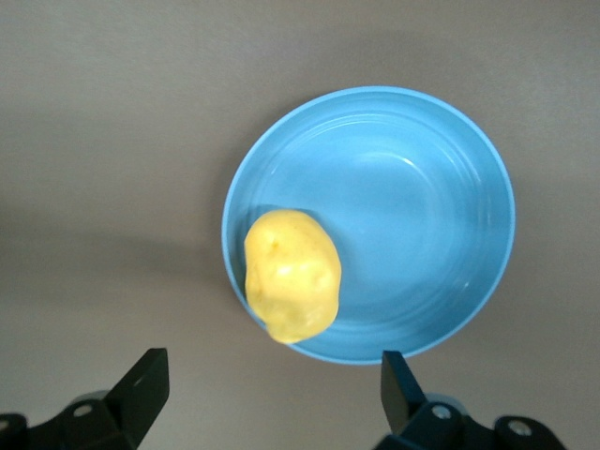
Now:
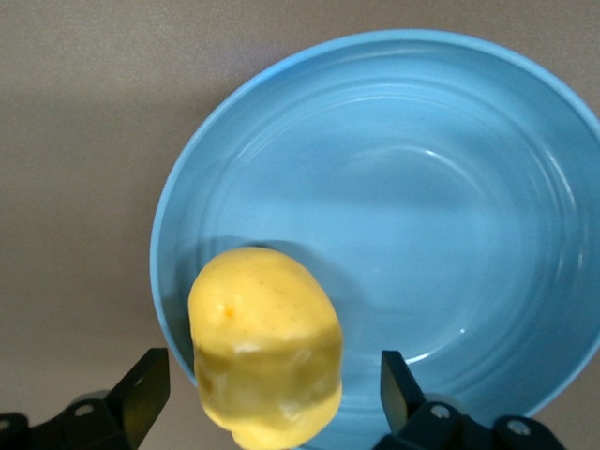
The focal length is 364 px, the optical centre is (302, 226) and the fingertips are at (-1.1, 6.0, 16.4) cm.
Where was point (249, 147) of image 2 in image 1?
[288, 147]
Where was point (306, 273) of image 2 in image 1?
[320, 227]
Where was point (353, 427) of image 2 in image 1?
[340, 342]
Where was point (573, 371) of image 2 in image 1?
[472, 312]
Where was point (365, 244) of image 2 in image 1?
[357, 214]
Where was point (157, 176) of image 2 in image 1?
[225, 163]
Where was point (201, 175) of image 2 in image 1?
[257, 164]
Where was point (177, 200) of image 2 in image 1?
[242, 178]
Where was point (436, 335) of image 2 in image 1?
[396, 281]
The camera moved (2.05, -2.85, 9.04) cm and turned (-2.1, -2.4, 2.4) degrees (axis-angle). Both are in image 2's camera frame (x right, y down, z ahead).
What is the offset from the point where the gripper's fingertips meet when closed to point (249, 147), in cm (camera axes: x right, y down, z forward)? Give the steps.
Same point in image 1: (288, 147)
Lens distortion: small
With the camera's turn undone = (288, 147) rotated by (2.1, 2.4, -2.4) degrees = (300, 133)
Shift in x = 300 - 249 = 51 px
Pixels from centre = 300 - 302 = -2 px
Depth = (focal length * move right - pixels from centre * move ahead) / shift = (364 * 2.05 - (-2) * 9.04) / 51 = (746.2 - (-18.08)) / 51 = 764.28 / 51 = 15.0 cm
Right of the camera = (x - centre x) * depth / focal length = (249 - 302) * 15.0 / 364 = -2.2 cm
Down from the camera = (y - centre y) * depth / focal length = (147 - 226) * 15.0 / 364 = -3.3 cm
Offset = (right, down, depth) - fingertips = (-2.2, -3.3, 15.0) - (-1.1, 6.0, 16.4) = (-1.1, -9.3, -1.4) cm
Between the fingers? no
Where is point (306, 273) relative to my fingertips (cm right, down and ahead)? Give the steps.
Same point in image 1: (320, 227)
Lens distortion: small
With the camera's turn undone = (320, 227) rotated by (2.1, 2.4, -2.4) degrees = (335, 213)
Shift in y = 213 - 273 = -60 px
Pixels from centre = 213 - 226 = -13 px
Depth = (focal length * move down - pixels from centre * move ahead) / shift = (364 * (-2.85) - (-13) * 9.04) / (-60) = (-1037.4 - (-117.52)) / (-60) = -919.88 / (-60) = 15.3 cm
Right of the camera = (x - centre x) * depth / focal length = (306 - 302) * 15.3 / 364 = 0.2 cm
Down from the camera = (y - centre y) * depth / focal length = (273 - 226) * 15.3 / 364 = 2.0 cm
Offset = (right, down, depth) - fingertips = (0.2, 2.0, 15.3) - (-1.1, 6.0, 16.4) = (1.3, -4.0, -1.1) cm
Between the fingers? no
